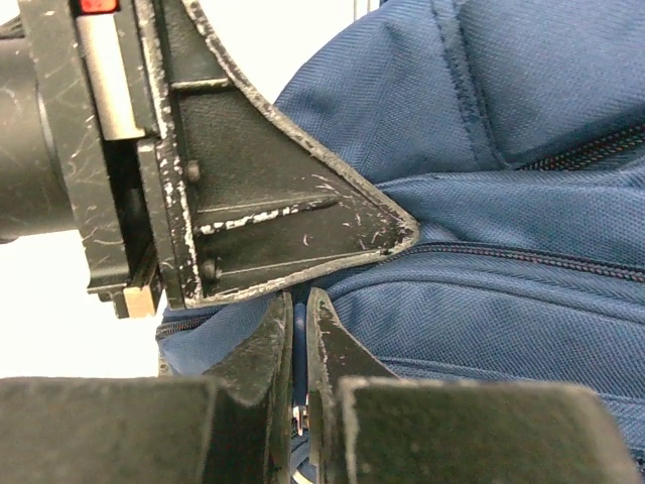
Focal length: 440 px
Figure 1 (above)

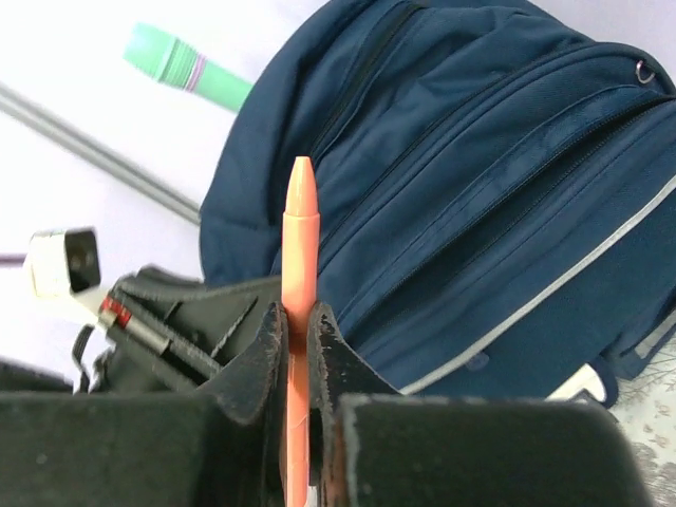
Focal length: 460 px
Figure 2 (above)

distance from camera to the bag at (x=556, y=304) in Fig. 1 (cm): 13.0
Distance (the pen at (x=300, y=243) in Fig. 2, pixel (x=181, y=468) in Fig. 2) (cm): 10.4
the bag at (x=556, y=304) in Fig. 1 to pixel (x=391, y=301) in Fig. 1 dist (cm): 4.9
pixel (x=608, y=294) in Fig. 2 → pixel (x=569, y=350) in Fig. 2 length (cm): 4.0
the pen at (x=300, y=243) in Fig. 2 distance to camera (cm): 13.2
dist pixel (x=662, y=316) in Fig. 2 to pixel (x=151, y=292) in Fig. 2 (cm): 36.0
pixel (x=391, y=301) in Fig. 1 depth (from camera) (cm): 14.8
